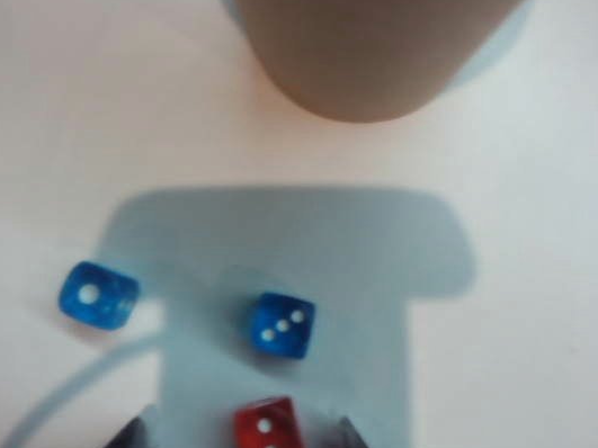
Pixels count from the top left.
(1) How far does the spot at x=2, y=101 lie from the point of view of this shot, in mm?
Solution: 123 mm
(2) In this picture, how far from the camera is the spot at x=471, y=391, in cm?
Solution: 11.1 cm
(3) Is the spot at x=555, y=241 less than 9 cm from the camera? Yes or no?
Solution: no
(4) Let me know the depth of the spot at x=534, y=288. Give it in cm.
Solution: 11.5 cm
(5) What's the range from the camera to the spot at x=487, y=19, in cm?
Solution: 8.2 cm
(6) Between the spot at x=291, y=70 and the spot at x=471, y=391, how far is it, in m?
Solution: 0.078 m
